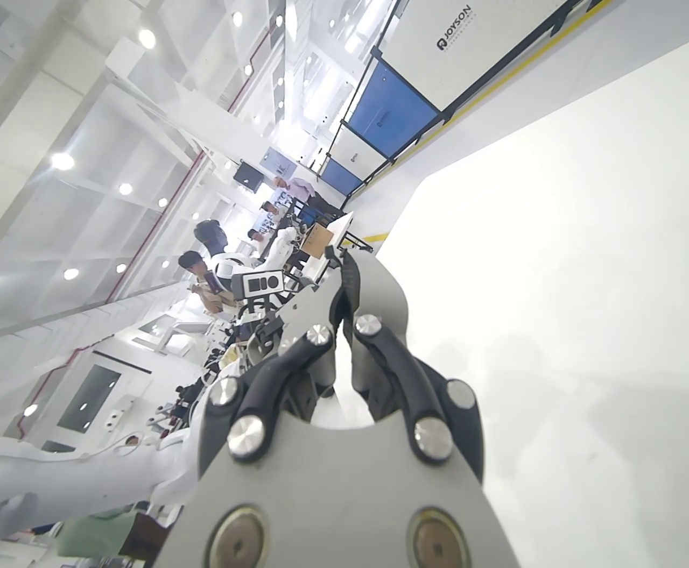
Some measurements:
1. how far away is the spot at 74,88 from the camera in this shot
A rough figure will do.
2.11 m.
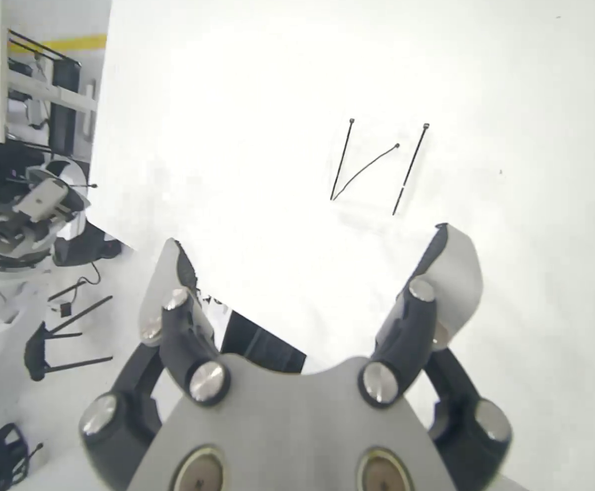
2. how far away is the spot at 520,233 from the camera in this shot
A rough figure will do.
0.21 m.
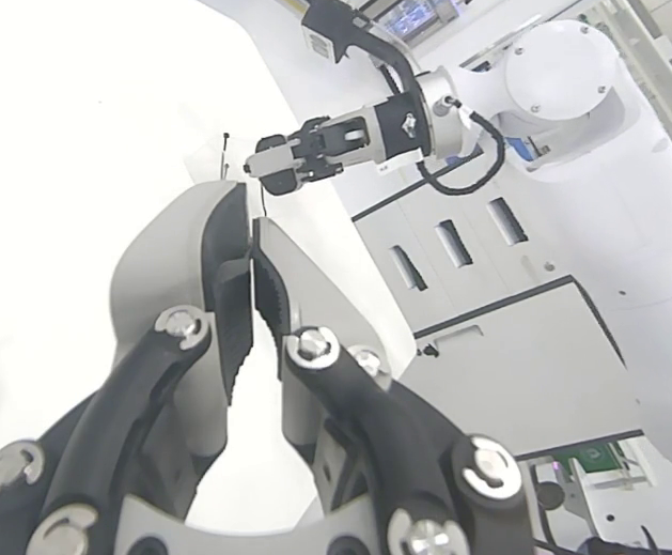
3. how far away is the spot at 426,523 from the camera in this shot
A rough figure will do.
0.07 m.
